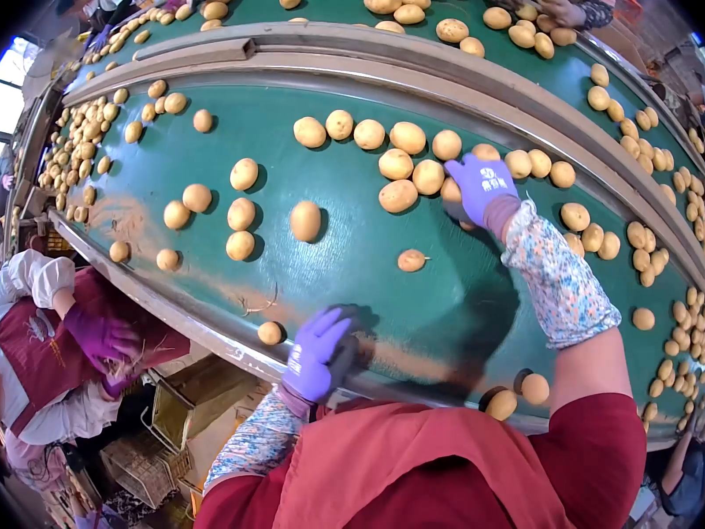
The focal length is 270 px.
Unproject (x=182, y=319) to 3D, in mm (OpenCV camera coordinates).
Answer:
(-316, 98, 424)

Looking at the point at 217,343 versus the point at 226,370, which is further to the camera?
the point at 226,370

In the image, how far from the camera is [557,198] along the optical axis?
1.292 ft

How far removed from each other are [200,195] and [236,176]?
8.2cm

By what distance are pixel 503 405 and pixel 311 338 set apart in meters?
0.350

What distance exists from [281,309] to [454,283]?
0.297 meters

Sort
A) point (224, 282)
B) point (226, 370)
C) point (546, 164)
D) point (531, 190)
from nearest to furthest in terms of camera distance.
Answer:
point (546, 164)
point (531, 190)
point (224, 282)
point (226, 370)

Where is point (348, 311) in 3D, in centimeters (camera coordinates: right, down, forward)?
(-0.6, 6.5, 36.9)

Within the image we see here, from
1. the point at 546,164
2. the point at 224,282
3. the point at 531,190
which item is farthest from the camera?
the point at 224,282

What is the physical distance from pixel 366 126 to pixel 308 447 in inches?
17.71

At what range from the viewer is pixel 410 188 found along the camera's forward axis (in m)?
0.397

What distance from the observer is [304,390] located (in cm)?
32.3

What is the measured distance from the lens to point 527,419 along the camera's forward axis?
1.197 ft

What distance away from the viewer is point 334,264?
45.2 cm

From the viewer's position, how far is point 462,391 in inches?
16.28

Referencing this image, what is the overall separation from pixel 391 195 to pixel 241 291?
315 millimetres

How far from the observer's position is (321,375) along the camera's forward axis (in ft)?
1.072

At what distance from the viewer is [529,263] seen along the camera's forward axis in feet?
0.845

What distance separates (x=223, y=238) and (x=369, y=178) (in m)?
0.295

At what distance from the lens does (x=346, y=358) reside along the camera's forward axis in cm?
34.8

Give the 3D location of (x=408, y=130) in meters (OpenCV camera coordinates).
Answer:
(0.090, -0.217, 0.394)

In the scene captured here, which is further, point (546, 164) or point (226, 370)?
point (226, 370)

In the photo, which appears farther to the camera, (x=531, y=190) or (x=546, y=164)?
(x=531, y=190)
